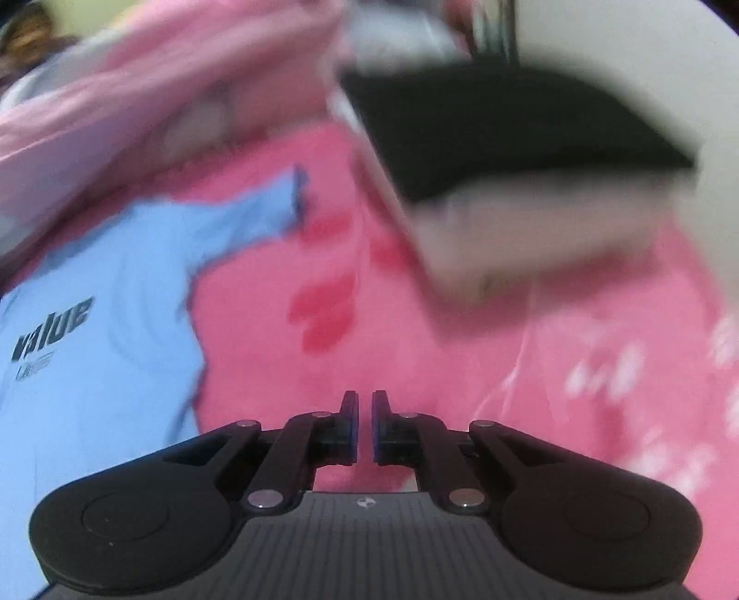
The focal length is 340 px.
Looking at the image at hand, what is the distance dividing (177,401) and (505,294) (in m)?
0.240

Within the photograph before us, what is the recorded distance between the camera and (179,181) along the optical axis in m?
0.450

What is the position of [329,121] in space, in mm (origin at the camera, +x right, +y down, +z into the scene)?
(-61, -319, 500)

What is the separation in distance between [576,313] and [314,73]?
0.478 m

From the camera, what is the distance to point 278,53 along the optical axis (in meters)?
0.367

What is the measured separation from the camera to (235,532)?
0.162 feet

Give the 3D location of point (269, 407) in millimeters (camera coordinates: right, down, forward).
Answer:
(-61, 56, 205)

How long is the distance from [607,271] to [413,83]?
8.40 inches

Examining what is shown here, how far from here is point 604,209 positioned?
0.542ft

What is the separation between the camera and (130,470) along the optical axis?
0.059 metres

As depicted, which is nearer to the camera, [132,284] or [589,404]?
[589,404]

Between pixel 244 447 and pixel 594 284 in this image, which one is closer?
pixel 244 447

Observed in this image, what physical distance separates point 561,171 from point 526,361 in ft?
0.378

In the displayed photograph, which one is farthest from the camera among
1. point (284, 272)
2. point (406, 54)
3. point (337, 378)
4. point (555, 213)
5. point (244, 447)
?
point (406, 54)

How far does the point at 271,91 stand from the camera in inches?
16.57

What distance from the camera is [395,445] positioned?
0.087 metres

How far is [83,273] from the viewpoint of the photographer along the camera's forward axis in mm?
346

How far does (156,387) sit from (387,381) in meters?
0.169

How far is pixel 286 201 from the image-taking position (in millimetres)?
304

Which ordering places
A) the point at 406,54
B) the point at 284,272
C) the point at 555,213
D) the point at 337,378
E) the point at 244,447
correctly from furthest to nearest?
the point at 406,54 → the point at 284,272 → the point at 337,378 → the point at 555,213 → the point at 244,447

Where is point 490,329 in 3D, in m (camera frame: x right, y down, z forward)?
(0.081, 0.008, 0.219)

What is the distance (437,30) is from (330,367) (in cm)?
64.4

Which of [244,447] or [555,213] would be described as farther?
[555,213]
